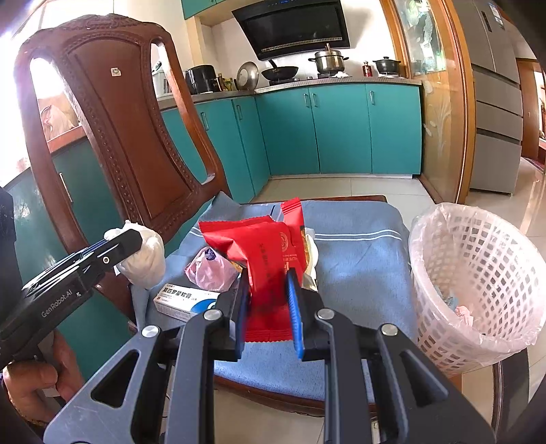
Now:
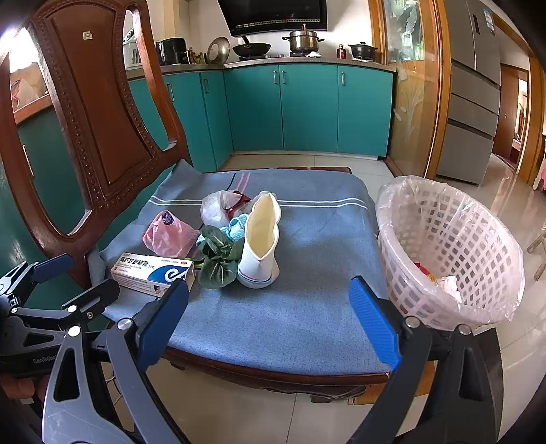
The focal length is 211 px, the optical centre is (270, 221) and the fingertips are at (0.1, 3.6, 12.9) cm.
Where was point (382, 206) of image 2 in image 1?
[414, 240]
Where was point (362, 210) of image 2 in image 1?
[396, 242]
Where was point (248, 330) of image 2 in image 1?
[285, 361]
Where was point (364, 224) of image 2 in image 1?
[398, 257]
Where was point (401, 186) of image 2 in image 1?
[433, 216]
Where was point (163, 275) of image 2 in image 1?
[206, 307]
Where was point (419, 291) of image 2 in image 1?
[445, 324]
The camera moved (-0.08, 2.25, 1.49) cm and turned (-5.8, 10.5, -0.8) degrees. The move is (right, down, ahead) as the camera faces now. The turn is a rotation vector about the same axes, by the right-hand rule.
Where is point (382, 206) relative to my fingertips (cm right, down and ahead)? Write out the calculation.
Same point in image 1: (414, 240)
Lens distortion: too large to triangulate
Estimated depth ≈ 24.6 cm
Right of the camera ≈ 14.6 cm
Down from the camera ≈ -2.1 cm
From the fingertips = (right, down, depth) - fingertips = (14.6, -2.1, 24.6) - (0.1, 3.6, 12.9) = (14.5, -5.7, 11.7) cm
Between the fingers? no
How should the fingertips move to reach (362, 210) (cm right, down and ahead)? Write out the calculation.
Same point in image 1: (396, 242)
Lens distortion: too large to triangulate
Estimated depth ≈ 31.5 cm
Right of the camera ≈ 14.8 cm
Down from the camera ≈ -1.8 cm
From the fingertips = (right, down, depth) - fingertips = (14.8, -1.8, 31.5) - (0.1, 3.6, 12.9) = (14.7, -5.4, 18.6) cm
Between the fingers? no
